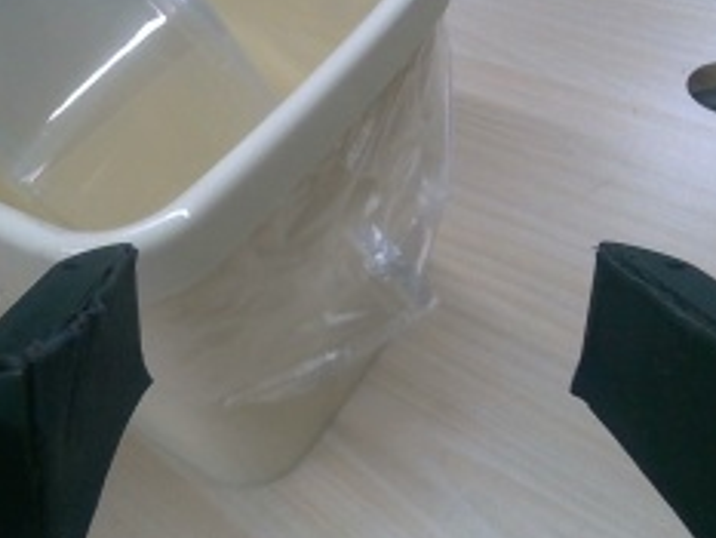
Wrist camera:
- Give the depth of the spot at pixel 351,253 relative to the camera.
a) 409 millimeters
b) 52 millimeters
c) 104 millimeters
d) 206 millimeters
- d
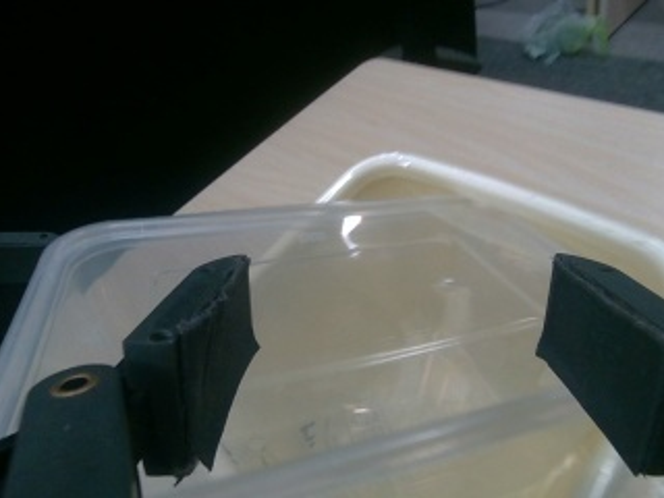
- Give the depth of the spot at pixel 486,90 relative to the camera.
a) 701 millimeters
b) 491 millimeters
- b
